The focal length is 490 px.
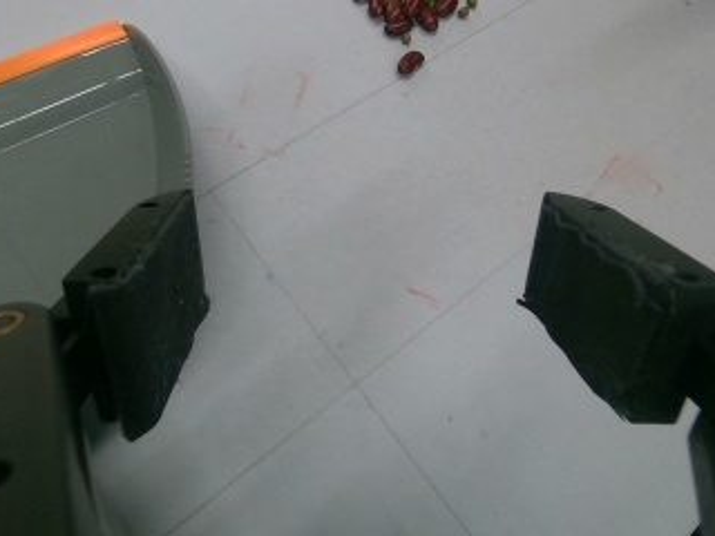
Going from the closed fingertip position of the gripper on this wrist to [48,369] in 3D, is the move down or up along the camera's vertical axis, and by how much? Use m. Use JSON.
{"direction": "down", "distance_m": 0.018}

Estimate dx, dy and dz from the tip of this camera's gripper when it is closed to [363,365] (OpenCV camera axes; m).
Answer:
(0.002, 0.039, 0.062)

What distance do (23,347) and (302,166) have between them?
0.459 ft

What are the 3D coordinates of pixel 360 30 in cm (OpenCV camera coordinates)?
(0.1, -10.8, 22.0)

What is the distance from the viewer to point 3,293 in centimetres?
16.2

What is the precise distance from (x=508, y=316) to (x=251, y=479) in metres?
0.11

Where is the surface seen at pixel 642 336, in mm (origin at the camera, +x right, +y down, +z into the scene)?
(46, 11, 79)

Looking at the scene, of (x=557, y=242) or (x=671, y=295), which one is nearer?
(x=671, y=295)

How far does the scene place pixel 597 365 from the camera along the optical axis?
90mm

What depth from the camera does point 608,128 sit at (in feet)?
0.72

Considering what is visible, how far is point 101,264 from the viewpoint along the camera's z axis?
7.8cm

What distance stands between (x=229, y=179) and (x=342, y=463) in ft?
0.37

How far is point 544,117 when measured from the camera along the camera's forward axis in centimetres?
21.7

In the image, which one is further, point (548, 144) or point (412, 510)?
point (548, 144)

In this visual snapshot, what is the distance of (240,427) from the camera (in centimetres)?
15.8

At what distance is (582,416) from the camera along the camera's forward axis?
0.571ft

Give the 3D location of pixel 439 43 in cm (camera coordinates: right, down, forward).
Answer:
(3.7, -10.3, 22.3)

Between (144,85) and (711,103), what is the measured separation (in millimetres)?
256

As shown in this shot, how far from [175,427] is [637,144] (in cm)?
22.1

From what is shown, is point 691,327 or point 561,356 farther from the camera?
point 561,356

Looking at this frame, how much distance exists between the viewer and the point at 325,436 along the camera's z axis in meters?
0.16

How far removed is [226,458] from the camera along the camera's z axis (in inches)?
6.07

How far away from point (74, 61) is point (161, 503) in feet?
0.58

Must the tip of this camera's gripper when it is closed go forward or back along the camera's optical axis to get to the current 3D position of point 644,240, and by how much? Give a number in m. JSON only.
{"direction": "back", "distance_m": 0.019}

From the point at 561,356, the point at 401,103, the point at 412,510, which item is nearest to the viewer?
the point at 412,510

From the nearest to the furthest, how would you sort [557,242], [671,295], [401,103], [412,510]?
[671,295]
[557,242]
[412,510]
[401,103]

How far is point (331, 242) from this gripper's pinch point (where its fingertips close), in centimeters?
7.7
